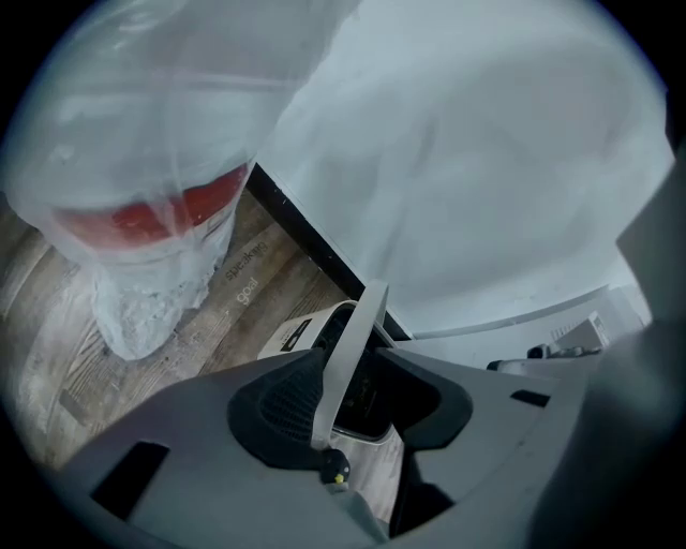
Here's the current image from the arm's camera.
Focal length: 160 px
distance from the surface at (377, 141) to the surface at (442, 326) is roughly 535 millimetres
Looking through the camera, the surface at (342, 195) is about 311 millimetres away.
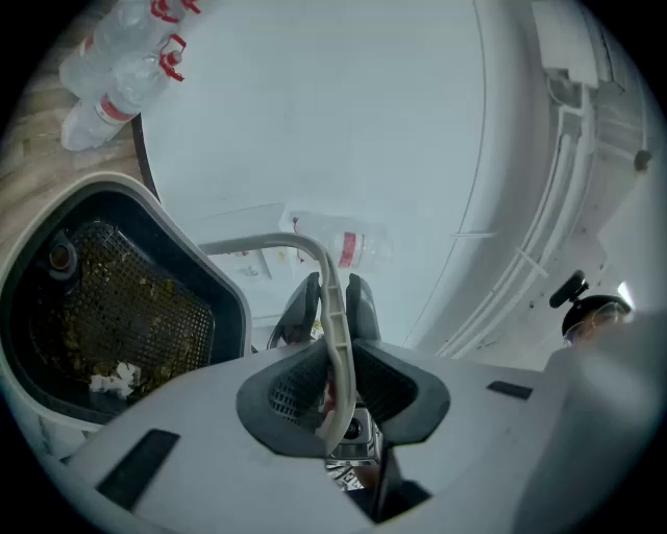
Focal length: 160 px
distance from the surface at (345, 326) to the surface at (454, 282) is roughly 1758 millimetres
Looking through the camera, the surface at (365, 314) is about 108 millimetres away.
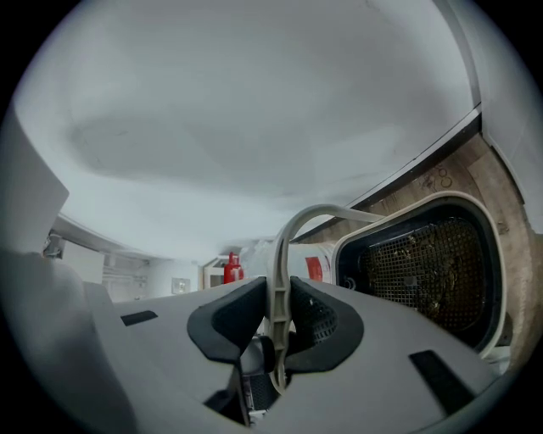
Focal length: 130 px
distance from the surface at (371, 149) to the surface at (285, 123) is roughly 191 millimetres
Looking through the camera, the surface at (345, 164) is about 262 millimetres away.
